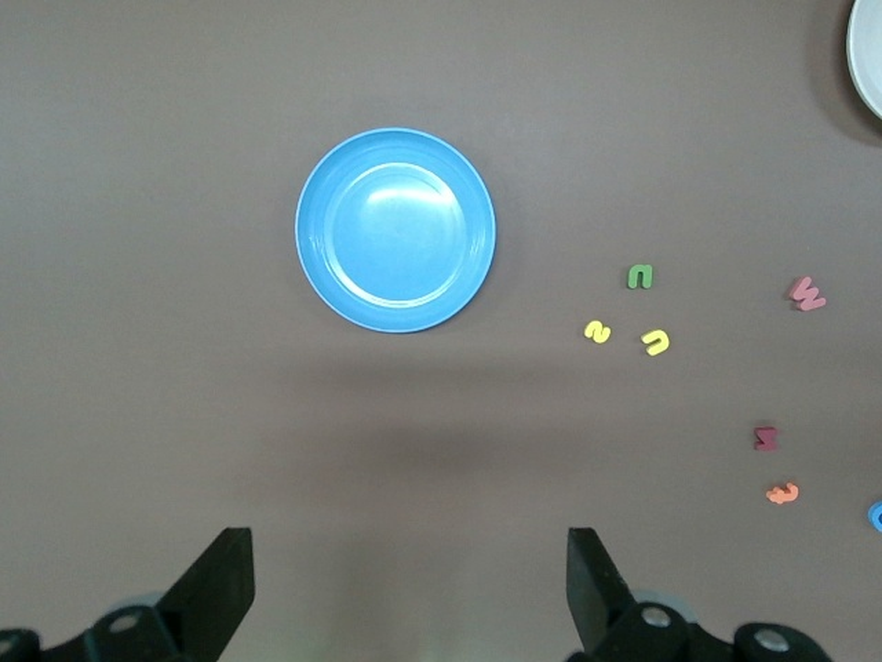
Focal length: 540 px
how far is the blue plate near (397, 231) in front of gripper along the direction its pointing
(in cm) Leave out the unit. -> 39.0
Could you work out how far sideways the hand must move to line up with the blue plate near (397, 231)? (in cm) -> 3.9 to the left
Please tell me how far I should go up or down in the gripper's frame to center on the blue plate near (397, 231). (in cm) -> 13.6 up
